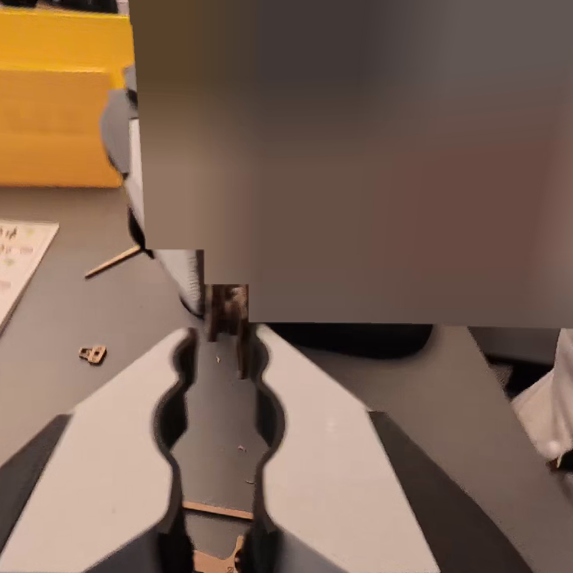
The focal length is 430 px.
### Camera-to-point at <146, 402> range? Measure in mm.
roughly 91 mm

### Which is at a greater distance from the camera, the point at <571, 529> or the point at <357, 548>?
the point at <571, 529>

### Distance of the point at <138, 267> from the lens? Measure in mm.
roughly 339 mm

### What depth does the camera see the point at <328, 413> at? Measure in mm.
roughly 93 mm

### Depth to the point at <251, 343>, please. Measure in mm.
roughly 126 mm

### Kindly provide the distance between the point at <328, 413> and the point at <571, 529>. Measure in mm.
roughly 205 mm

